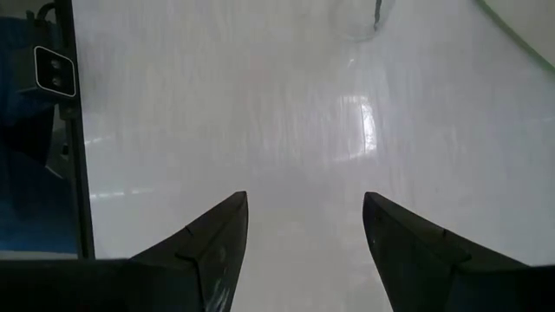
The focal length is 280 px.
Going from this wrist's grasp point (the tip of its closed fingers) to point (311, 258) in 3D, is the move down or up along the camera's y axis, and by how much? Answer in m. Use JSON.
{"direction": "down", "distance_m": 0.091}

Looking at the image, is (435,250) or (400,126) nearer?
(435,250)

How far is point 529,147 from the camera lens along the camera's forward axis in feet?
0.942

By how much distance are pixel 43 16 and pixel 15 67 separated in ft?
0.279

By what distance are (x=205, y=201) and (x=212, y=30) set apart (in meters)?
0.194

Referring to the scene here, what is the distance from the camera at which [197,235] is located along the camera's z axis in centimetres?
6.8

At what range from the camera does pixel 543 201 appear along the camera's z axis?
0.932 ft

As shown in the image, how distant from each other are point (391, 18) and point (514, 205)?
0.237 meters

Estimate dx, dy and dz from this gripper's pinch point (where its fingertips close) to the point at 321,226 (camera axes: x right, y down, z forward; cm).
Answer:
(3.4, 5.7, 19.1)

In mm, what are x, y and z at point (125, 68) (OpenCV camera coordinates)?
(-181, -103, 322)

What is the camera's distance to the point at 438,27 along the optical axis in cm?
29.9

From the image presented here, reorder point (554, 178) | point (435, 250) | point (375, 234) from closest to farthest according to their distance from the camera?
point (435, 250), point (375, 234), point (554, 178)

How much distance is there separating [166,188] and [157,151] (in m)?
0.044

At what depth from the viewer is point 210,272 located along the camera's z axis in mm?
64

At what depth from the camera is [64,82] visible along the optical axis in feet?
0.971

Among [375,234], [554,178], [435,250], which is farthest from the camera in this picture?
[554,178]

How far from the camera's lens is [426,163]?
0.294 m

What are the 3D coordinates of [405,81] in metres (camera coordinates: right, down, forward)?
(0.135, -0.082, 0.299)

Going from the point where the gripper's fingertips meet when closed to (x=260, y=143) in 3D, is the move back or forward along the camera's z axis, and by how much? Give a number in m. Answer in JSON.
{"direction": "forward", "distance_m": 0.199}

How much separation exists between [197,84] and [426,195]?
0.278 metres

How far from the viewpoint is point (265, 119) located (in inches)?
12.16

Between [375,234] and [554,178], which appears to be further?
[554,178]

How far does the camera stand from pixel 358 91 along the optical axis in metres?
0.303

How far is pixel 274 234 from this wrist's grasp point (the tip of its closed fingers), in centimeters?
20.6

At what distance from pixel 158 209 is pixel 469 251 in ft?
1.022

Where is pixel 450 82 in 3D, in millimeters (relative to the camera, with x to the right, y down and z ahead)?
(183, -80, 296)
